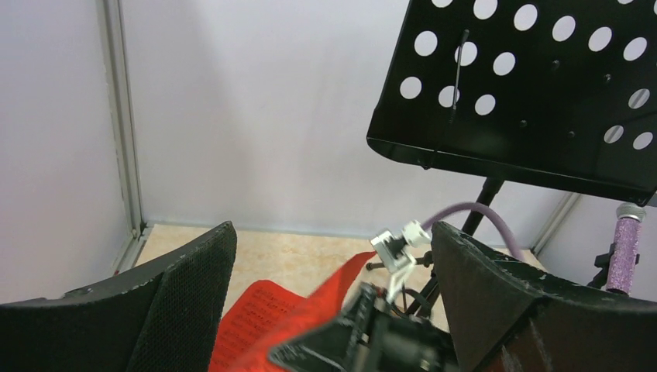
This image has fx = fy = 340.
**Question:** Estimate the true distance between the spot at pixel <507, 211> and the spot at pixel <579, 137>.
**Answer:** 0.687m.

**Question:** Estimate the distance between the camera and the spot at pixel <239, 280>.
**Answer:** 0.728m.

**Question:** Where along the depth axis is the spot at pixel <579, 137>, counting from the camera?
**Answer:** 0.378m.

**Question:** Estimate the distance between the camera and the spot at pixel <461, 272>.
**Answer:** 0.113m.

